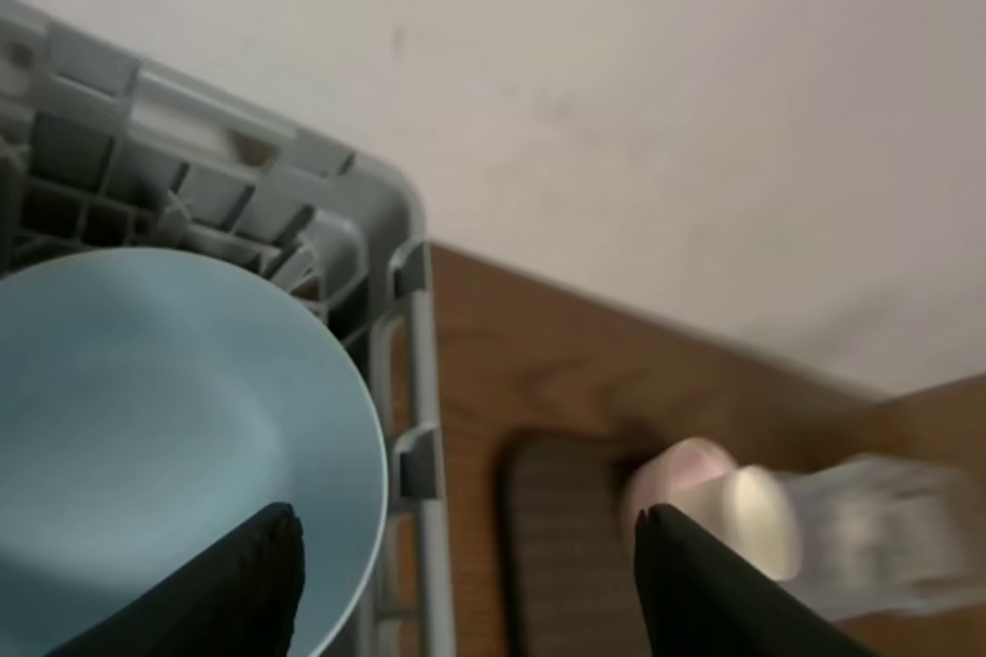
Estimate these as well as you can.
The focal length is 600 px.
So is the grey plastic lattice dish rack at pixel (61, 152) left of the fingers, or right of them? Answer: left
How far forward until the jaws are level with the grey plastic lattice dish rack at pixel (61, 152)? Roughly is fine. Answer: 20 centimeters
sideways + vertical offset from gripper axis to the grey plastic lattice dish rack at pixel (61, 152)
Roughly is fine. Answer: left by 18 centimeters; up by 3 centimeters
